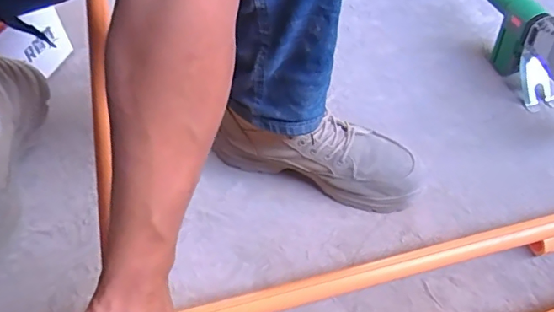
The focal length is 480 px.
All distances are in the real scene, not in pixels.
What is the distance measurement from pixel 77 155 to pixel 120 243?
0.351 m

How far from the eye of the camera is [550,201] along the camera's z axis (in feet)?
1.928

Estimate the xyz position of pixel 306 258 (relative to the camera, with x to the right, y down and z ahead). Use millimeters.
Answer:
(36, 121, 565)

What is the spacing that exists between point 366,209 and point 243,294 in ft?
0.601

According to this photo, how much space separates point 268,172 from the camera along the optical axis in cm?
63.7

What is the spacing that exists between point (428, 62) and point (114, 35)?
1.911ft

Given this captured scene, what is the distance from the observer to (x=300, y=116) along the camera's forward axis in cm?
49.9

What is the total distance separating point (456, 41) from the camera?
84.1 cm

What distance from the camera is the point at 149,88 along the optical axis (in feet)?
1.154

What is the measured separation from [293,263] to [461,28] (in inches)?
23.06

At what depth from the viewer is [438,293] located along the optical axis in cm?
52.7

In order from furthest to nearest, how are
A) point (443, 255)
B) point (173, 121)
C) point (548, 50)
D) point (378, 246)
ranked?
1. point (548, 50)
2. point (378, 246)
3. point (443, 255)
4. point (173, 121)

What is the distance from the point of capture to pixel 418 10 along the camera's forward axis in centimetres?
87.3

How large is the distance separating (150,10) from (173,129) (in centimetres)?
8.2

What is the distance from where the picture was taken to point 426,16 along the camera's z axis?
86.7 centimetres

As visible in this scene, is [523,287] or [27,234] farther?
[27,234]

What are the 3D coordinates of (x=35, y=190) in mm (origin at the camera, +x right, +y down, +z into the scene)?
(-294, 42, 647)

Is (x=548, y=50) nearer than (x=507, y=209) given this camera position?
No

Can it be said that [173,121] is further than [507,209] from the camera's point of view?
No

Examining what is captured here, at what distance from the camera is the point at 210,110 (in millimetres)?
369

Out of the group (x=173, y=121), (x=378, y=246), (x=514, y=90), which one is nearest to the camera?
(x=173, y=121)

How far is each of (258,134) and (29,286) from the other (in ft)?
0.970

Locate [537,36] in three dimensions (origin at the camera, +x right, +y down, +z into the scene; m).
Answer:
(0.399, -0.183, 0.676)
